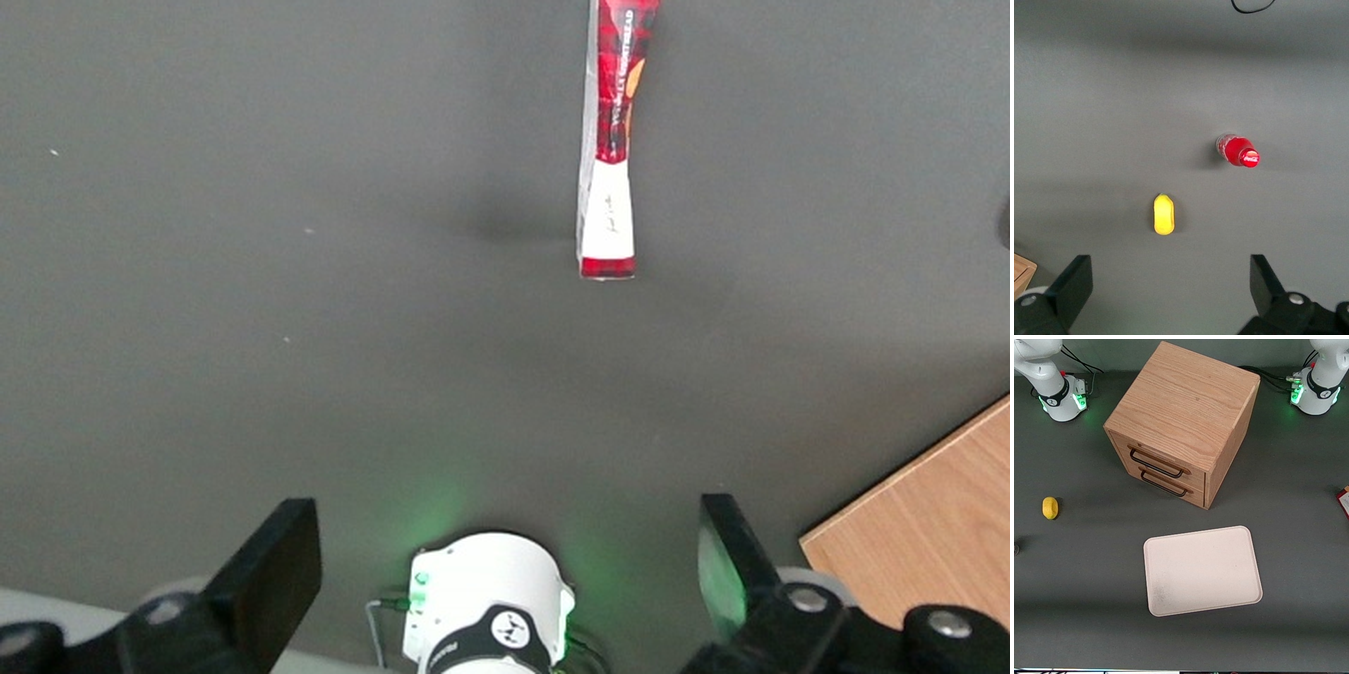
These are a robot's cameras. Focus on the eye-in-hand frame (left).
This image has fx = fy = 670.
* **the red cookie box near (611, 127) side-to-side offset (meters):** 0.053 to the right
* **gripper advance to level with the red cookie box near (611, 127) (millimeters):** 307
